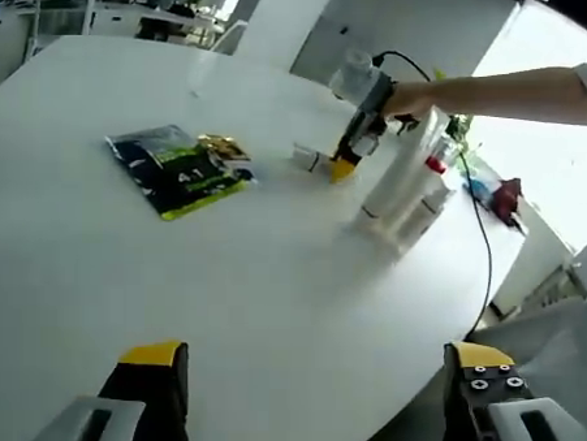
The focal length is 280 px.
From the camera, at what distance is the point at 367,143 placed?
0.373 metres

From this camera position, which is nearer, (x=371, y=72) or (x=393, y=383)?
(x=393, y=383)

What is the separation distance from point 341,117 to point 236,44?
86.62 inches

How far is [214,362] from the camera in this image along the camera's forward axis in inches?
6.37

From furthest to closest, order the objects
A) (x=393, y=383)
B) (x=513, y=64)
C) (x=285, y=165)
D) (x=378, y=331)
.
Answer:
(x=513, y=64)
(x=285, y=165)
(x=378, y=331)
(x=393, y=383)

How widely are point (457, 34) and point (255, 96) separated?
2628 mm

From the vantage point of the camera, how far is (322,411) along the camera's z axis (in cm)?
16.1

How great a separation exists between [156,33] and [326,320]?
3655 mm

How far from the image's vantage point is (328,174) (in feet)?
1.475

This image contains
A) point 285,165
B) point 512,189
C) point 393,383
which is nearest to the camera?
point 393,383

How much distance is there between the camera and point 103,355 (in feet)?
0.417

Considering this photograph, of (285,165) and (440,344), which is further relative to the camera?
(285,165)

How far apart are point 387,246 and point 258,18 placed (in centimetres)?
279.9

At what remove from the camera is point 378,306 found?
0.267 m

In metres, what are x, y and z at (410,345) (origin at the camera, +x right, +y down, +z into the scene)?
(0.117, 0.128, 0.241)

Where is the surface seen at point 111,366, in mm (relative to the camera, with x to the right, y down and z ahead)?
(-116, 89, 126)

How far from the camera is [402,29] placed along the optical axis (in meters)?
2.323

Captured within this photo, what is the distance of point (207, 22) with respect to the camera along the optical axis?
208.1 cm

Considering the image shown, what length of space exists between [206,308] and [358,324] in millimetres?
138

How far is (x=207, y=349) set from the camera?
167 mm

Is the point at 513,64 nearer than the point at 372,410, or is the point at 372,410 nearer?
the point at 372,410

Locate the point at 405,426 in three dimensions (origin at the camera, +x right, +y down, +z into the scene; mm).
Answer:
(92, 179, 174)

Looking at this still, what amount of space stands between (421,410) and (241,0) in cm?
337.8
